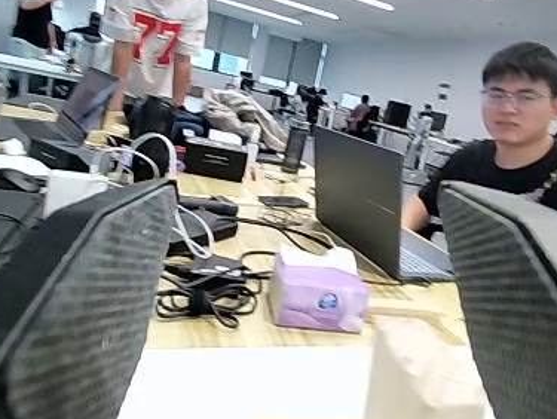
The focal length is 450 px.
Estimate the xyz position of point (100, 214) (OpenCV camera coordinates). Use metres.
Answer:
(-0.028, 0.001, 0.073)

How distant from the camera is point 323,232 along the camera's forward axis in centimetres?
103.4

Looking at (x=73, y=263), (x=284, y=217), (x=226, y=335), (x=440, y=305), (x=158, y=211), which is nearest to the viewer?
(x=73, y=263)

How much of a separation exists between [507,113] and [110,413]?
111.1 centimetres

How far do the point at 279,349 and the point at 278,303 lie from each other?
2.64 inches

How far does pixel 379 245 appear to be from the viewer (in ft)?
2.729

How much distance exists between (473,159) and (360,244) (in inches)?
19.73

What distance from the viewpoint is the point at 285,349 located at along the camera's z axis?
0.561m

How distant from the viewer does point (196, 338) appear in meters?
0.556

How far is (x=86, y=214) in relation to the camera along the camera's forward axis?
7.3 centimetres

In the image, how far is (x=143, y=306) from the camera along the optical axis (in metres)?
0.087

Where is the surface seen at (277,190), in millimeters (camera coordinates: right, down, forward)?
(-4, -58, 1361)

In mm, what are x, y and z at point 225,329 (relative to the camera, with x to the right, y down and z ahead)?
(-67, 150, 585)

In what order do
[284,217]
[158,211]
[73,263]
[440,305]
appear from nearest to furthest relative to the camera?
[73,263]
[158,211]
[440,305]
[284,217]

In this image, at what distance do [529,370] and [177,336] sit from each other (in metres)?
0.528

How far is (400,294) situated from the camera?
30.41 inches

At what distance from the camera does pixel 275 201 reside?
1.219 metres

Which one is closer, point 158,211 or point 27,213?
point 158,211

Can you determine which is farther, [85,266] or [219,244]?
[219,244]

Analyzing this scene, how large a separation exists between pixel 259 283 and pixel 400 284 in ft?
0.898

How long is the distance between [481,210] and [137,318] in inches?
2.54

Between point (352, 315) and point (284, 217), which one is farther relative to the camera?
point (284, 217)

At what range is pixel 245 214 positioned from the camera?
1.071 m
